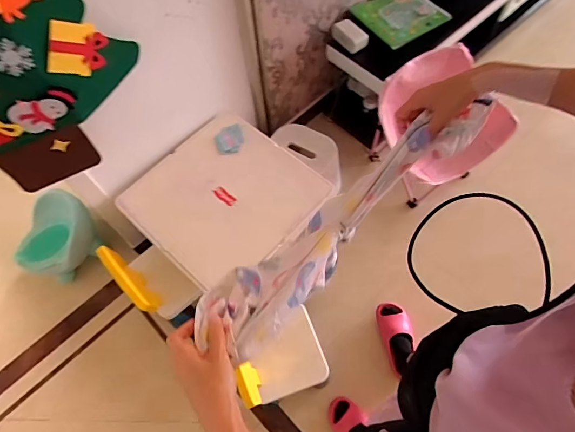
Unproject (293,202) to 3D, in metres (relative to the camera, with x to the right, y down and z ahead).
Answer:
(0.019, -0.046, 1.273)

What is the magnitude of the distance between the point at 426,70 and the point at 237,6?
68.7 cm

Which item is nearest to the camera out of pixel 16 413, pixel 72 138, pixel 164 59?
pixel 72 138

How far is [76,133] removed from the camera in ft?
3.319

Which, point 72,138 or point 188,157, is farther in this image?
point 188,157

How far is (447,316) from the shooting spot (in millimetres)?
1497

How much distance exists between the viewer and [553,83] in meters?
0.475

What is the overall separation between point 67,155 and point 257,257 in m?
0.614

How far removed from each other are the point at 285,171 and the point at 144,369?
3.066 ft

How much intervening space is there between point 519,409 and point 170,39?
115.6 centimetres

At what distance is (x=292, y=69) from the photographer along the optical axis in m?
1.513

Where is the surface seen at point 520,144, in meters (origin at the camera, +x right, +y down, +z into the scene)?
(1.004, -0.307, 1.658)

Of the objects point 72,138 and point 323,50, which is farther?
point 323,50

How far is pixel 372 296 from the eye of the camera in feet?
5.072

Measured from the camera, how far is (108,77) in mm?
969

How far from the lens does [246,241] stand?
4.057ft

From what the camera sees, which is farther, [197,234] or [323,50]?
[323,50]

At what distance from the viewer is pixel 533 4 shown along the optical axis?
1810 mm

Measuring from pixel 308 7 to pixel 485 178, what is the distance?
1050mm

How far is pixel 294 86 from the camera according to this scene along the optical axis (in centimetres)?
161.7

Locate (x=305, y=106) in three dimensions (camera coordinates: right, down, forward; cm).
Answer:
(8.3, -50.3, 176.7)

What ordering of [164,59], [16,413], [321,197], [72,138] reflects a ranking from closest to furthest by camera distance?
[72,138], [164,59], [321,197], [16,413]

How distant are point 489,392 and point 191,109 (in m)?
1.233
